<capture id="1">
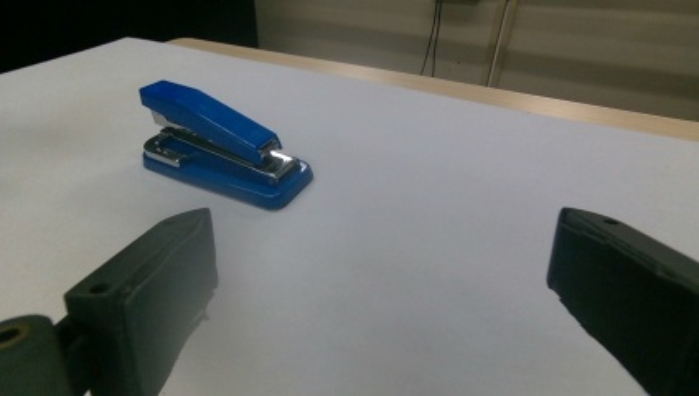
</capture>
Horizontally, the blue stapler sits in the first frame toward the left.
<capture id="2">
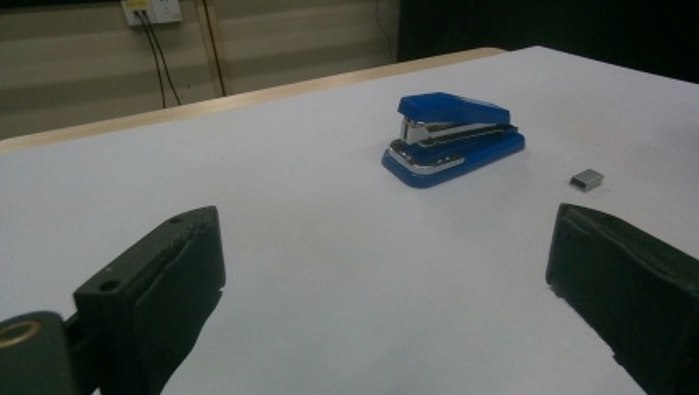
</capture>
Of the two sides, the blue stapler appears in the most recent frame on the right.
